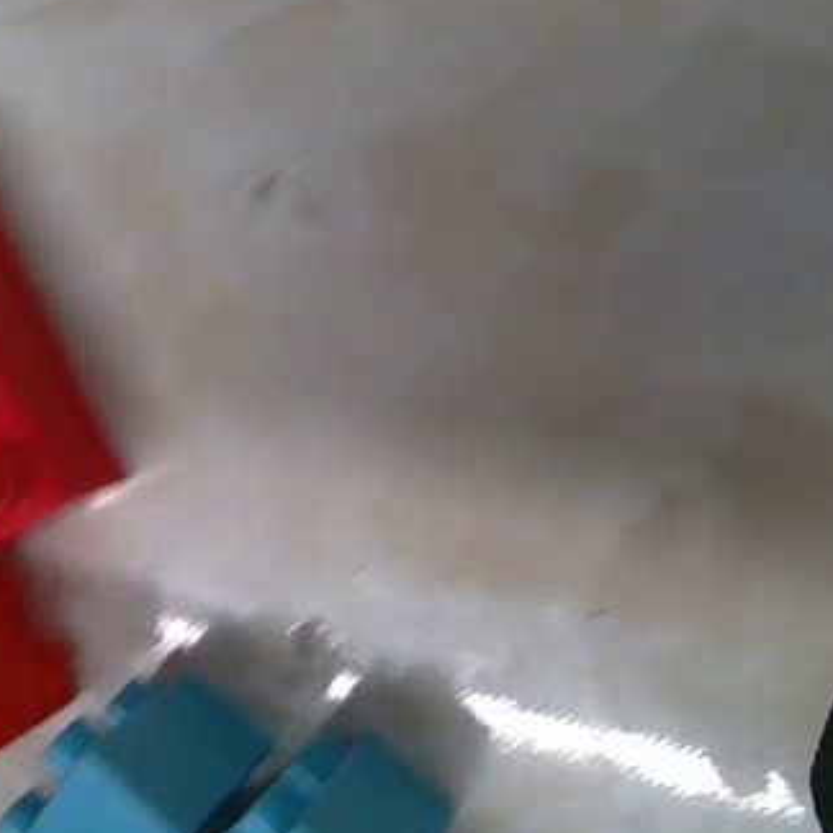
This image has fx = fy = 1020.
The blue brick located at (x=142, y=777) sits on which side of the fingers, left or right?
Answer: Should be left.
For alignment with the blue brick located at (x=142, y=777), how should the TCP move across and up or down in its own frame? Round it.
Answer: The gripper should go 3 centimetres left and 4 centimetres down.
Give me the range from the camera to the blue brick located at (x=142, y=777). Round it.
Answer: About 14 centimetres from the camera.
